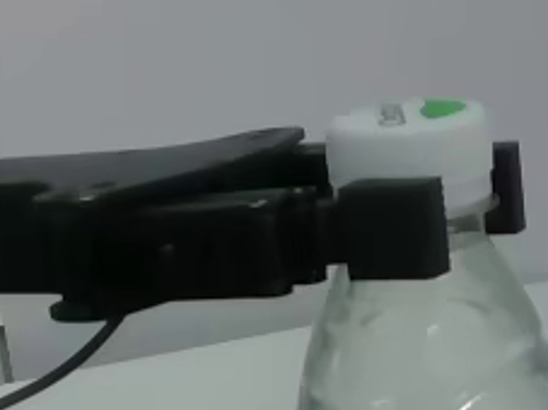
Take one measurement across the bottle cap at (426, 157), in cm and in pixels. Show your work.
Physical span ≈ 3.2 cm
Endpoints: (327, 157), (493, 157)
Span in pixels = 493 - 327 = 166 px
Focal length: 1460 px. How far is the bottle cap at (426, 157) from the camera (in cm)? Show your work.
Depth = focal length · physical span / span in pixels = 1460 · 3.2 / 166 = 28.1 cm
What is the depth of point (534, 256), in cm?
81.8
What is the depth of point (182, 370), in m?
0.744
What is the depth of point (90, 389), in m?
0.730
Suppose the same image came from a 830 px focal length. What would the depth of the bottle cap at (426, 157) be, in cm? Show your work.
Depth = focal length · physical span / span in pixels = 830 · 3.2 / 166 = 16.0 cm
